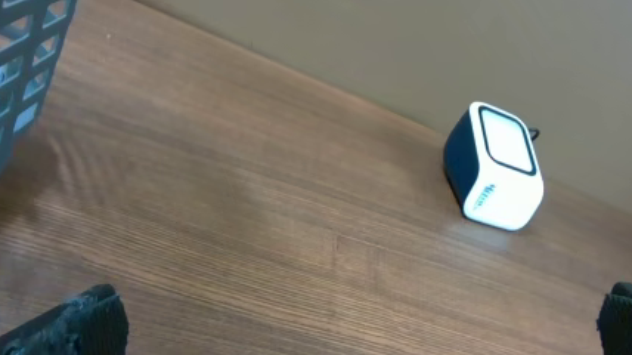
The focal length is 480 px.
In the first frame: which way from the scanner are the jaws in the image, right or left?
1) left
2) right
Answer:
1) left
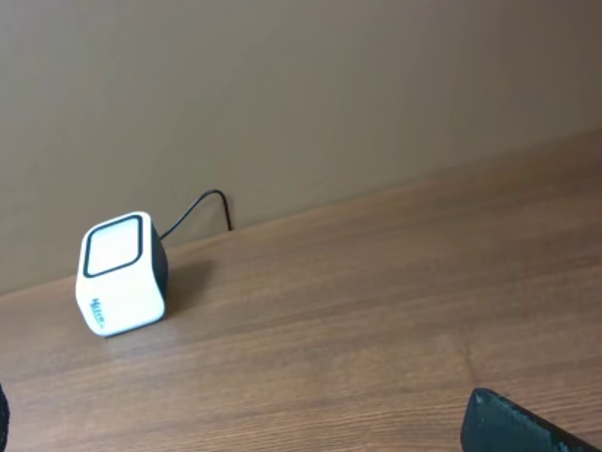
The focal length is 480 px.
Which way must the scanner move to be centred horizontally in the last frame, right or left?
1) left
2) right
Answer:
2) right
